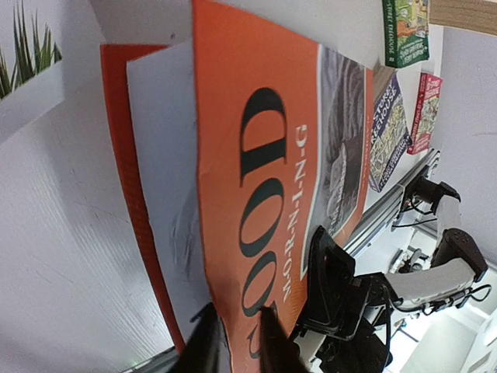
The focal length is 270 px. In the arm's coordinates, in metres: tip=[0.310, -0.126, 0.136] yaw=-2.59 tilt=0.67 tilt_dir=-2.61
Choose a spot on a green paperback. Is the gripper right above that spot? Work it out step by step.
Green paperback: at (405, 32)
Going straight down, the gripper lands at: (130, 190)
Offset right in the image ≈ 0.403 m
Offset up in the image ≈ 0.163 m
Image right, in the arm's axes = (cos(yaw), sin(yaw)) = (cos(-2.59), sin(-2.59)) = (-0.852, -0.524)
Image up, in the arm's axes = (-sin(yaw), cos(yaw)) = (0.524, -0.852)
Move = offset right × image right + offset up × image up = 0.403 × (-0.852, -0.524) + 0.163 × (0.524, -0.852) = (-0.258, -0.350) m
Goal = tip + move = (0.310, -0.126) + (-0.258, -0.350) = (0.052, -0.476) m
Distance to move = √((-0.258)² + (-0.350)²) = 0.435 m
Lined up (within 0.02 m)? 0.435 ≥ 0.02, so no
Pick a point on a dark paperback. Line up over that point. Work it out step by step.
Dark paperback: at (388, 132)
Going straight down, the gripper lands at: (130, 190)
Offset right in the image ≈ 0.383 m
Offset up in the image ≈ -0.005 m (as if seen from straight overhead; perspective puts the point's pixel above the landing spot)
Image right, in the arm's axes = (cos(yaw), sin(yaw)) = (cos(-2.59), sin(-2.59)) = (-0.852, -0.524)
Image up, in the arm's axes = (-sin(yaw), cos(yaw)) = (0.524, -0.852)
Move = offset right × image right + offset up × image up = 0.383 × (-0.852, -0.524) + (-0.005) × (0.524, -0.852) = (-0.329, -0.196) m
Goal = tip + move = (0.310, -0.126) + (-0.329, -0.196) = (-0.019, -0.322) m
Distance to move = √((-0.329)² + (-0.196)²) = 0.383 m
Lined up before the move (within 0.02 m)? 0.383 ≥ 0.02, so no
